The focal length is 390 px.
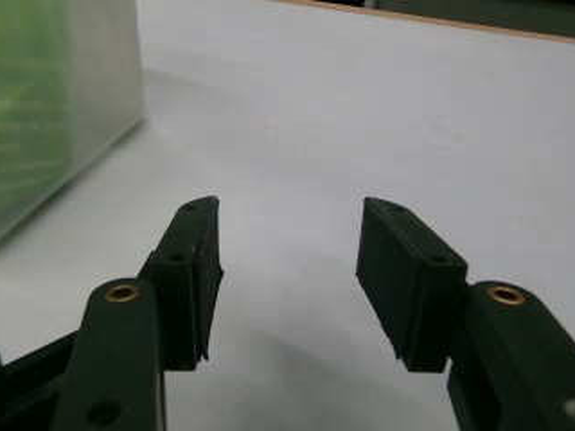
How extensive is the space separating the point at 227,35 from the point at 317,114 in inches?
5.00

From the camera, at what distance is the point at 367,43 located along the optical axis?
302 millimetres

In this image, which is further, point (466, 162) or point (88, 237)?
point (466, 162)

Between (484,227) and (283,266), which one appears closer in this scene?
(283,266)

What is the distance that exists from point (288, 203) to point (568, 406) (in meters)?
0.131

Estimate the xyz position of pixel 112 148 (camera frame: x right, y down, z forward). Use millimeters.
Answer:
(-90, -34, 193)

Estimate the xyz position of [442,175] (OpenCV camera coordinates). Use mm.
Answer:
(75, -20, 196)

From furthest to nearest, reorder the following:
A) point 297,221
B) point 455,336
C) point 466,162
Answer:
1. point 466,162
2. point 297,221
3. point 455,336

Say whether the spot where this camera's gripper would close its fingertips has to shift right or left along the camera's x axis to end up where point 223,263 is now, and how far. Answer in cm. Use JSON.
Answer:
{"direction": "left", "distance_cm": 2.4}

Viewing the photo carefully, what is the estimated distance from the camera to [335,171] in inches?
7.54

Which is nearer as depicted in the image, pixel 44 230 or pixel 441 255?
pixel 441 255

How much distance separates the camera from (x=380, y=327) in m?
0.135

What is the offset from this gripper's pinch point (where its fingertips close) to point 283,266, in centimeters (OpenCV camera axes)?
(-0.2, 1.3, 3.7)

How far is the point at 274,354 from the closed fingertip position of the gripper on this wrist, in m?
0.040

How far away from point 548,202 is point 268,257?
133mm

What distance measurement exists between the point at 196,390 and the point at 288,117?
0.510ft

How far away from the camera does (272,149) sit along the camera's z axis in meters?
0.200

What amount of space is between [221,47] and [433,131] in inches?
6.42

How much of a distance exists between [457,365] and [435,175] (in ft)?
0.445

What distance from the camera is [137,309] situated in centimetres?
6.4

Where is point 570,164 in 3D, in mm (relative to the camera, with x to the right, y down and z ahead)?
(143, -26, 210)

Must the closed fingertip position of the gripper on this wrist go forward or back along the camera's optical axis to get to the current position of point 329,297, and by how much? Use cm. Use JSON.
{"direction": "forward", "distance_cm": 2.9}

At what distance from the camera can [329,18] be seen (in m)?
0.336

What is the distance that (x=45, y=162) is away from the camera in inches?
5.79

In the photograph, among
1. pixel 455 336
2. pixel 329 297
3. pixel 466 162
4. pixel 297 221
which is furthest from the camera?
pixel 466 162

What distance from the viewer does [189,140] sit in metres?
0.201

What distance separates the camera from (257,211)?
0.556 ft
